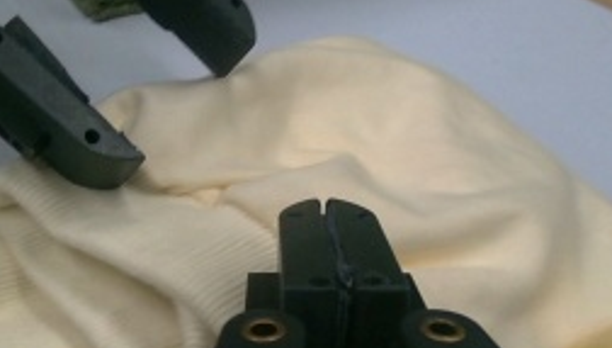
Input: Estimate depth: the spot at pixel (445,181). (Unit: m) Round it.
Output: Approx. 0.15 m
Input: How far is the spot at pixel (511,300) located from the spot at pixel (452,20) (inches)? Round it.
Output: Approx. 11 in
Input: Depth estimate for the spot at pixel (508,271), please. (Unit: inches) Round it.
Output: Approx. 4 in
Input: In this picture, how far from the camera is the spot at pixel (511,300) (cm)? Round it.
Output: Approx. 11 cm
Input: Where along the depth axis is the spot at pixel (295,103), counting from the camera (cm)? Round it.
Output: Approx. 18 cm
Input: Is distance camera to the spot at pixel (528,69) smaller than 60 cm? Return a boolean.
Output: True
